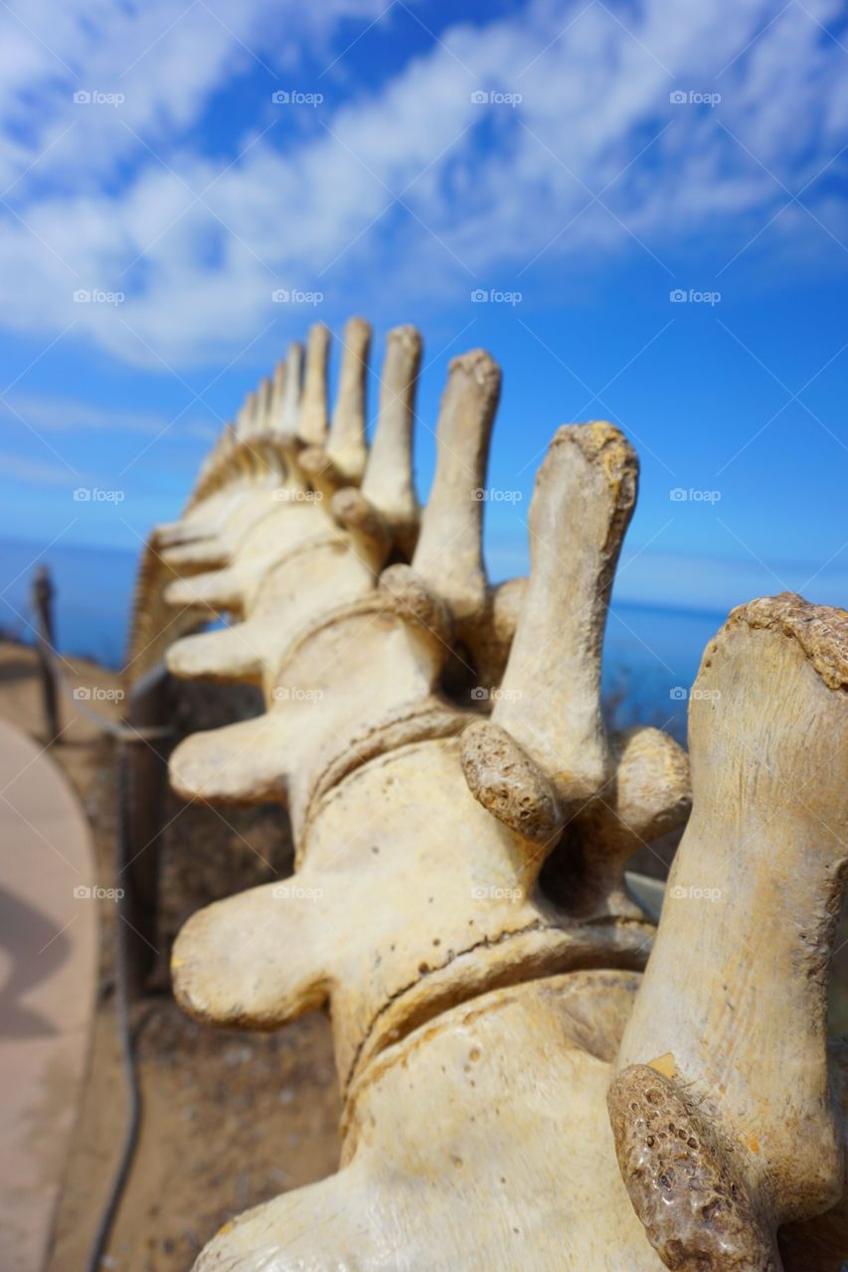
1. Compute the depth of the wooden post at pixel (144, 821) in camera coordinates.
~112.3 in
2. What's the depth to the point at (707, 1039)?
~38.5 in
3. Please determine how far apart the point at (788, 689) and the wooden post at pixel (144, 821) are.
~86.3 in
